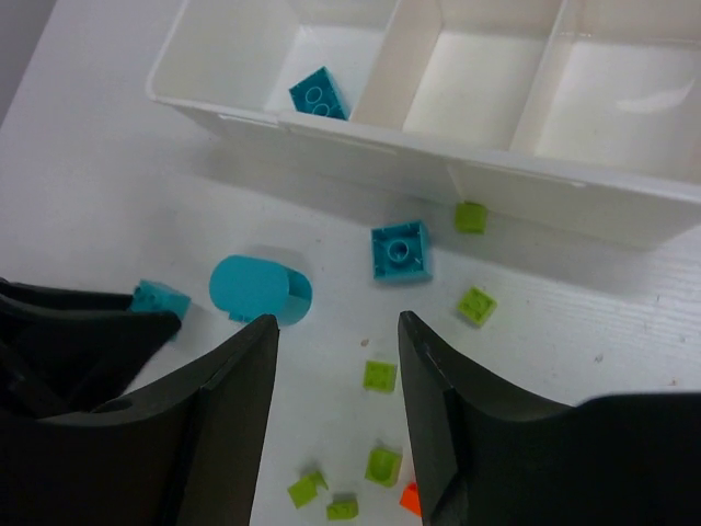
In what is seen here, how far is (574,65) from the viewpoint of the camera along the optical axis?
25.6cm

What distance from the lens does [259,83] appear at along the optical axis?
1.105 feet

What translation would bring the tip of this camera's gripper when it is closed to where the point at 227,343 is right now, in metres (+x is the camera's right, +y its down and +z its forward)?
(-0.028, 0.001, -0.035)

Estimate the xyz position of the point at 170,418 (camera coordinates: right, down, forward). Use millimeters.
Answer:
(-28, 23, 65)

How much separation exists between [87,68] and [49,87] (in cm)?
6.1

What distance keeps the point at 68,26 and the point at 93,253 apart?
1.023 ft

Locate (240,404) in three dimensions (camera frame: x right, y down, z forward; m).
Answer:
(-0.026, 0.032, 0.100)

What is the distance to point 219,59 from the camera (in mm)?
303

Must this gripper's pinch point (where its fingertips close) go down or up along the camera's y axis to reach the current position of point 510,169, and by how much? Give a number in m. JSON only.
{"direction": "up", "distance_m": 0.057}

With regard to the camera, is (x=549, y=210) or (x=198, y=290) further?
(x=198, y=290)

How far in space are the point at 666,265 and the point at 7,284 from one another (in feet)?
1.143

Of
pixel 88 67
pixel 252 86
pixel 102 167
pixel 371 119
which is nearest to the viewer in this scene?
pixel 371 119

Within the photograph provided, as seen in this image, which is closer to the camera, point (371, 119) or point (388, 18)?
point (371, 119)

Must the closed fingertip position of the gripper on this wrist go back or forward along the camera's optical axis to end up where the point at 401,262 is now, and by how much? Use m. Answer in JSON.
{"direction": "forward", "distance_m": 0.106}

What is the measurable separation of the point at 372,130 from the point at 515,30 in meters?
0.152

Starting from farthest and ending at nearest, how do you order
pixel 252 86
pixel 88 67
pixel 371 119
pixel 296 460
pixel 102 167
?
pixel 88 67, pixel 102 167, pixel 252 86, pixel 296 460, pixel 371 119

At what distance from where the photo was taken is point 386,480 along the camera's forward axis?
0.237 m

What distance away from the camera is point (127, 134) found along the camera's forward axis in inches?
16.32

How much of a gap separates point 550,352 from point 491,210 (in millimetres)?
85

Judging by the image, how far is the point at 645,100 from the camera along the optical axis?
0.237m

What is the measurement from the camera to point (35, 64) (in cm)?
51.6

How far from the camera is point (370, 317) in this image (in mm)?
274

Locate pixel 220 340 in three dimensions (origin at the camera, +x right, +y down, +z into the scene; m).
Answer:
(-0.096, 0.054, 0.315)

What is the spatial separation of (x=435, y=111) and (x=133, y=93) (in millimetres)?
316

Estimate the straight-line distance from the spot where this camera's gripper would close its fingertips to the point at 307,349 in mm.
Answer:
144

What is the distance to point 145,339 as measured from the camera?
25.3 centimetres

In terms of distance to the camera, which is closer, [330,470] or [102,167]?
[330,470]
